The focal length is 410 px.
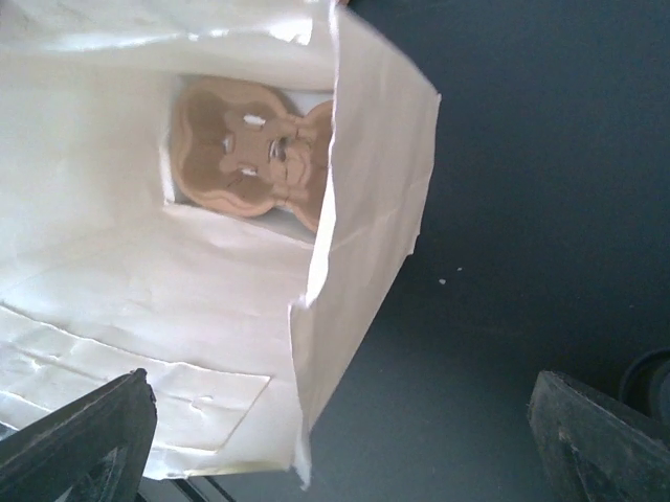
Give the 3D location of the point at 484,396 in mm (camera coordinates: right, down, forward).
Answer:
(110, 104, 292)

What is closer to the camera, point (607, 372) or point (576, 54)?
point (607, 372)

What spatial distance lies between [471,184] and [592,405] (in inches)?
11.97

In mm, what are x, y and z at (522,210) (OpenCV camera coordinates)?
(159, -35, 338)

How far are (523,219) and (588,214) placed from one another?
50mm

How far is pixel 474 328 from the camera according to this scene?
0.310 m

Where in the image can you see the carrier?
(251, 157)

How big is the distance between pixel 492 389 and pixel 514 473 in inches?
2.14

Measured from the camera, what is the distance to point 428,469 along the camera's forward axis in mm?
281

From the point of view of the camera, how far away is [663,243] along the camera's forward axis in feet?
1.014

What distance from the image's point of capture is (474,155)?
0.365 meters

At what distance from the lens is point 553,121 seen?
36.3cm

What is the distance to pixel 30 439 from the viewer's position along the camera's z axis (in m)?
0.063

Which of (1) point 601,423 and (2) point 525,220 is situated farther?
(2) point 525,220

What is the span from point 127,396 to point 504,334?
282 millimetres

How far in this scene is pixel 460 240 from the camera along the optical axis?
0.338m

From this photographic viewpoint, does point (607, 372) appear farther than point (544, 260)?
No

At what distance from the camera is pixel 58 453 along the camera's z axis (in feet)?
0.211
